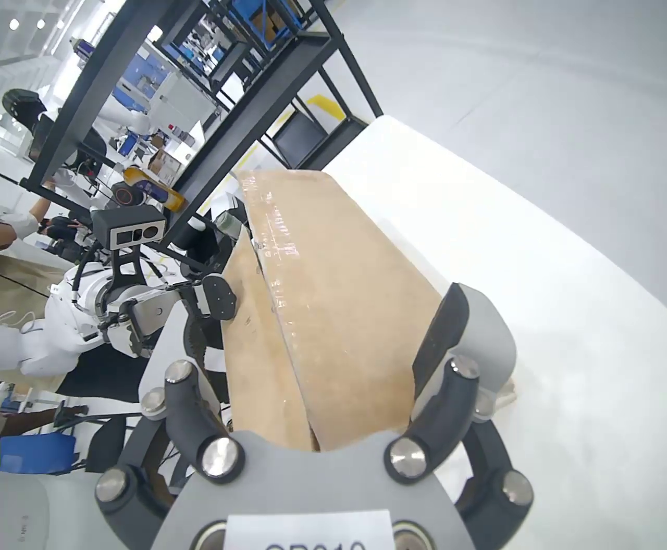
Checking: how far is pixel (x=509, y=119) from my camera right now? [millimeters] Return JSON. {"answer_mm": 1027}
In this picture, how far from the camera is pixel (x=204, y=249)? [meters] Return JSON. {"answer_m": 1.313}
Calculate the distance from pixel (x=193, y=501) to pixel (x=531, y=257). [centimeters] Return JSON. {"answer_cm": 36.5}
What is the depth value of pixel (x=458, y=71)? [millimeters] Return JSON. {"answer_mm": 1318}
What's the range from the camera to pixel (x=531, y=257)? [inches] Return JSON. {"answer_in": 11.2}
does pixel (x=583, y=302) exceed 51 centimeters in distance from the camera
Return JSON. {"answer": false}
